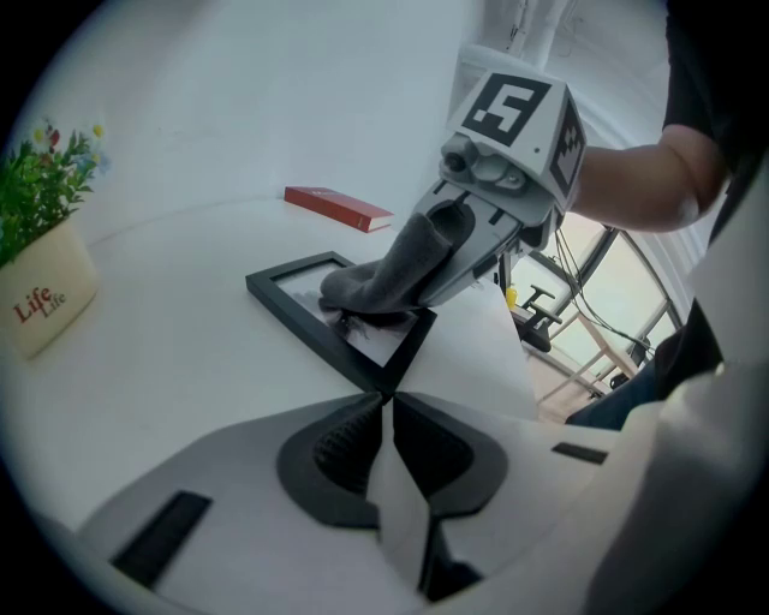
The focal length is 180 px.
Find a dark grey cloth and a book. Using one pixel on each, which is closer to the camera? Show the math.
Dark grey cloth: at (380, 287), depth ≈ 12.5 cm
Book: at (358, 214), depth ≈ 35.9 cm
Compare the depths: 12.5 < 35.9
Answer: dark grey cloth
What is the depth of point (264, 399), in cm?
8.4
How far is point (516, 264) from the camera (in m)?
1.666
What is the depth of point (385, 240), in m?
0.372
